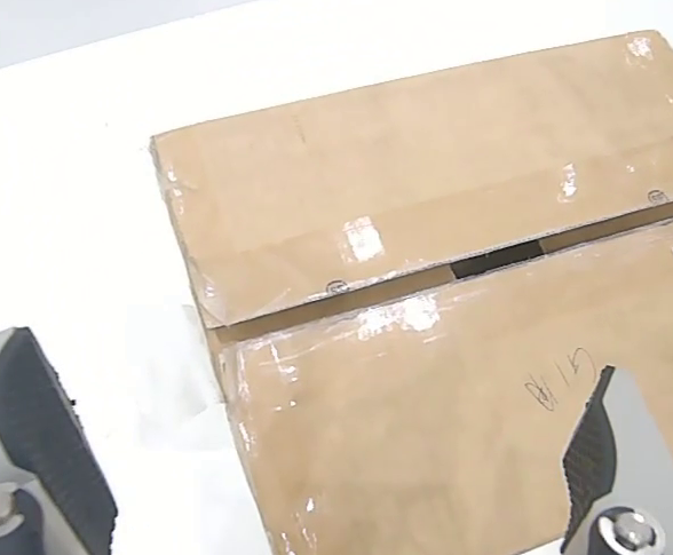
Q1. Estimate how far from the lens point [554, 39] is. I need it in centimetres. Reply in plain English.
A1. The distance from the camera to point [554, 39] is 57.1 cm.

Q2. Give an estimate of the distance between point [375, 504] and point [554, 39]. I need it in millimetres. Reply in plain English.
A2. In the real scene, point [375, 504] and point [554, 39] are separated by 524 mm, point to point.

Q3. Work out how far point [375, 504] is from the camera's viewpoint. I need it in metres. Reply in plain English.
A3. From the lens, point [375, 504] is about 0.215 m away.

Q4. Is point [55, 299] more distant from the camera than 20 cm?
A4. yes

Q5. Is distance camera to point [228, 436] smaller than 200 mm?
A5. no

